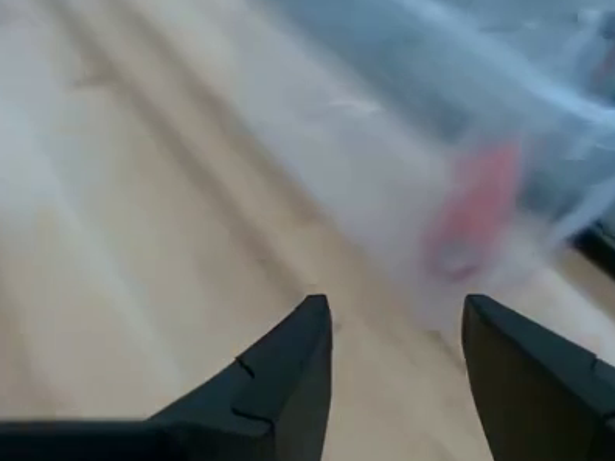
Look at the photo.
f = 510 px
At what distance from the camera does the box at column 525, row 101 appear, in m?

0.166 m

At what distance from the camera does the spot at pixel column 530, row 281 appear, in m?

0.306 m

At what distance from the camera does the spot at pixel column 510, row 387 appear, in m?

0.079 m

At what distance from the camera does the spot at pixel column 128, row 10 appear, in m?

0.440 m

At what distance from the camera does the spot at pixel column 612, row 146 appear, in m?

0.168 m

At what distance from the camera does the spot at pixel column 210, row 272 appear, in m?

0.267 m

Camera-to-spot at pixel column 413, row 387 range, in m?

0.240 m

